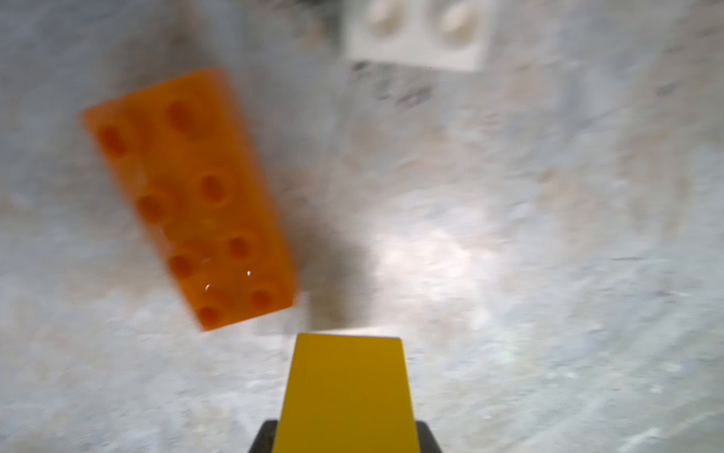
[INFO] the orange brick at (193, 196) z distance from camera: 8.4 cm.
[INFO] depth reading for the spot at (73, 52): 8.6 cm.
[INFO] farther-by the spot at (469, 261) vs the yellow brick at (348, 393): 3.1 cm.
[INFO] dist the orange brick at (193, 196) to the spot at (73, 52): 4.9 cm.
[INFO] depth of the spot at (560, 134): 11.3 cm.
[INFO] camera depth of the spot at (551, 61): 10.4 cm.
